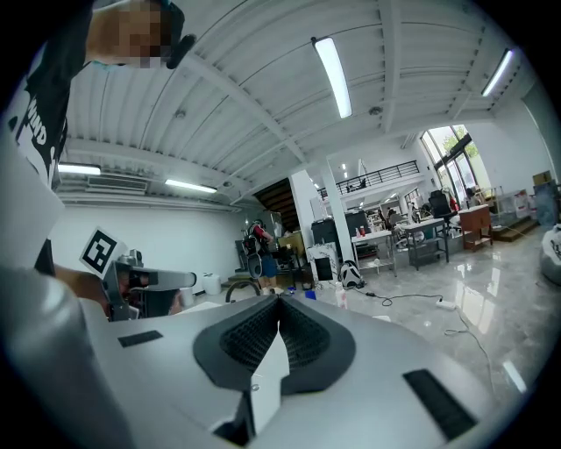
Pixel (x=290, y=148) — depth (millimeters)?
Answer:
2283 millimeters.
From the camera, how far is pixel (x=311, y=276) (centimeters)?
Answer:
266.8 centimeters.
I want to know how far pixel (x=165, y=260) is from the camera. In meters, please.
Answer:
2.632 meters.
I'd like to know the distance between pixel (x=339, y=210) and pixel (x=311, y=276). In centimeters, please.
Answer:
150.6 centimeters.
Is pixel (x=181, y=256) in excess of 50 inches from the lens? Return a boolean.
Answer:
True
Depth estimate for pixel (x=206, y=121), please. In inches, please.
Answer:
57.1 inches.
